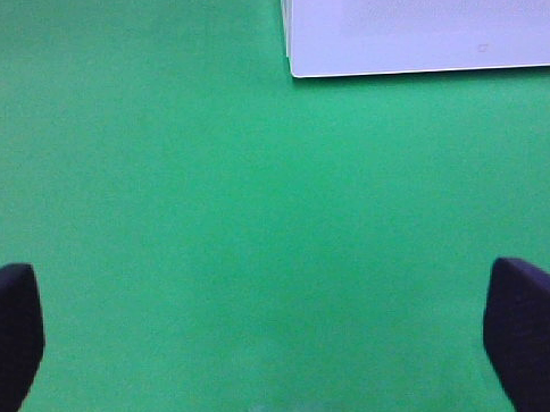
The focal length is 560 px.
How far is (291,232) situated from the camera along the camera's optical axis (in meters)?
0.439

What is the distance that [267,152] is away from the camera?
0.492 meters

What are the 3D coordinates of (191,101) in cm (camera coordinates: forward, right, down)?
(53.9, -8.2, -10.2)

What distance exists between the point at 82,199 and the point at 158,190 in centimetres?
6.3

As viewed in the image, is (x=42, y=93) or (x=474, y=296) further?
(x=42, y=93)

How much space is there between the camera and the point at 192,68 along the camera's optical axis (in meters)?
0.570

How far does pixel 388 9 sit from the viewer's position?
48.0 centimetres

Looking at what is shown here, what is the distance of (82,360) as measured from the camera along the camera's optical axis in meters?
0.383

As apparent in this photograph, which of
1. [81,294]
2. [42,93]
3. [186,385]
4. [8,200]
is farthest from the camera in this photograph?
[42,93]

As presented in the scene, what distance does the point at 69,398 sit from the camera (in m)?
0.368

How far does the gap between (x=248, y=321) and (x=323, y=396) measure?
0.070 metres

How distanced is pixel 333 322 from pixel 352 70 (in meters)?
0.254

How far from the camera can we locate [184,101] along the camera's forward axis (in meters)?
0.540

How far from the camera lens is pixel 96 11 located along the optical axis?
25.39 inches

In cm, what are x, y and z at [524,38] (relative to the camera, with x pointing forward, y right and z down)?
(51.2, 22.9, -15.5)

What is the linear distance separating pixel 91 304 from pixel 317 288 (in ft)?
0.530

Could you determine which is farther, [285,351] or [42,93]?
[42,93]

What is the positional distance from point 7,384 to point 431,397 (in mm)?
301

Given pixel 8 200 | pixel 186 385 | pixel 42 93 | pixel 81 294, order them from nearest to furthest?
1. pixel 186 385
2. pixel 81 294
3. pixel 8 200
4. pixel 42 93

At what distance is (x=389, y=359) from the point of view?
14.74 inches

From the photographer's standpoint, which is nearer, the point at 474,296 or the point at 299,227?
the point at 474,296

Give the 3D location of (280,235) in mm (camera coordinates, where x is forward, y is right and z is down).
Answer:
(438, 4, 23)

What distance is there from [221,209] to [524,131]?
27.5cm
